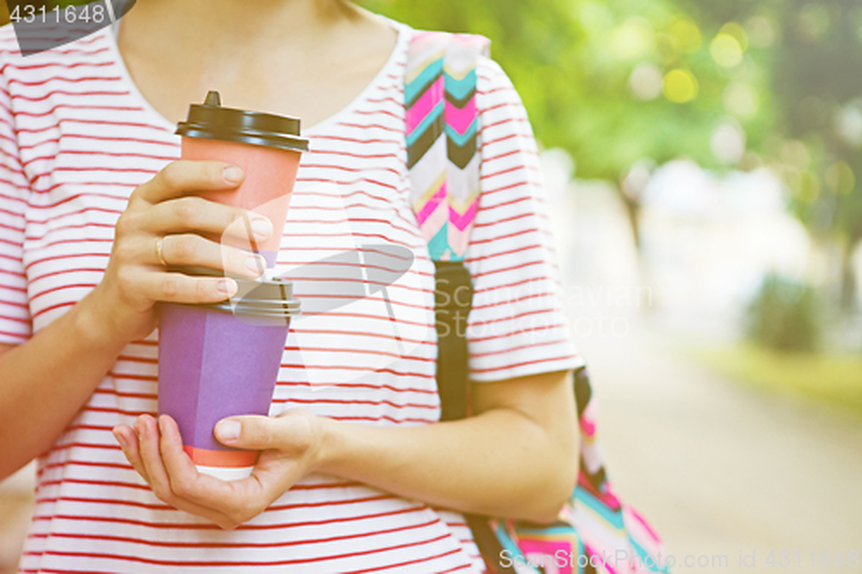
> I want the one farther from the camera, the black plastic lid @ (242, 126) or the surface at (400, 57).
The farther one is the surface at (400, 57).
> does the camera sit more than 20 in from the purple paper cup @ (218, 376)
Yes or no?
Yes
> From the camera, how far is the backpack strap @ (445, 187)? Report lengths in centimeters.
Somewhere near 108.6 cm.
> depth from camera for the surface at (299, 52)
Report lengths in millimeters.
I'd say 1136 mm.
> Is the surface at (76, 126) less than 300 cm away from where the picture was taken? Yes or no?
Yes
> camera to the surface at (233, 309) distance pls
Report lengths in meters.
Roughly 0.891 m.
